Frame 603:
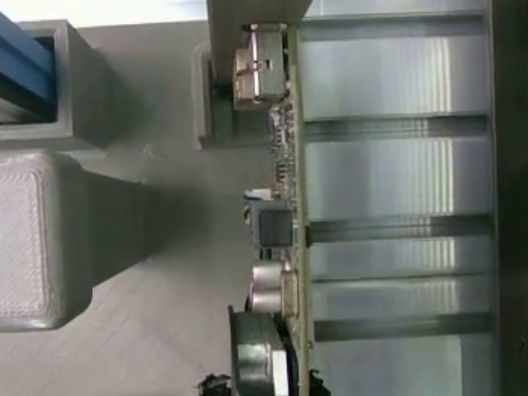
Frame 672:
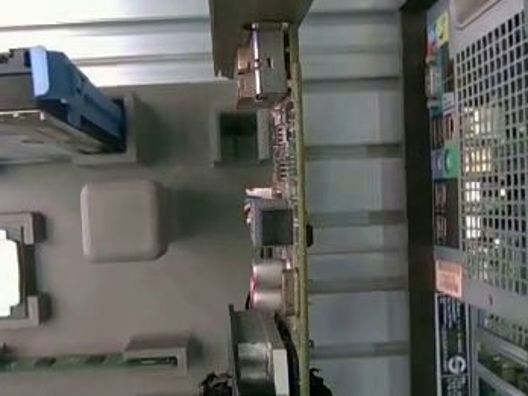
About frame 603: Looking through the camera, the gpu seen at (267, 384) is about 12.4 cm away.
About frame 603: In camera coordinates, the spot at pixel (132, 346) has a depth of 23.0 cm.
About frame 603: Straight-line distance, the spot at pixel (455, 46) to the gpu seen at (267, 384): 17.1 cm.
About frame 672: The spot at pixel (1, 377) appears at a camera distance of 31.6 cm.
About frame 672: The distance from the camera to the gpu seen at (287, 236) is 14.1 cm.
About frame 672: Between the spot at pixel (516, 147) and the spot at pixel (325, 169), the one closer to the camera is the spot at pixel (516, 147).
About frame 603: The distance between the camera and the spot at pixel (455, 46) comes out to 24.1 cm.
